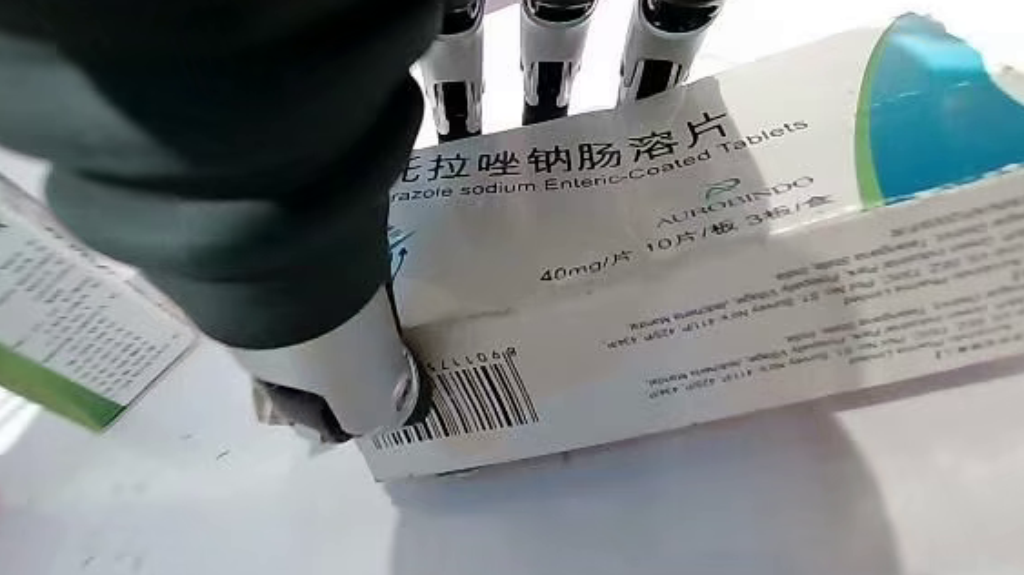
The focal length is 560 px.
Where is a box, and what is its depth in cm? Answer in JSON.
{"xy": [859, 211], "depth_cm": 7.3}
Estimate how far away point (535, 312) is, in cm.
8.3
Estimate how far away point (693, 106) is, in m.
0.098
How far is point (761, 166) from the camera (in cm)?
8.4
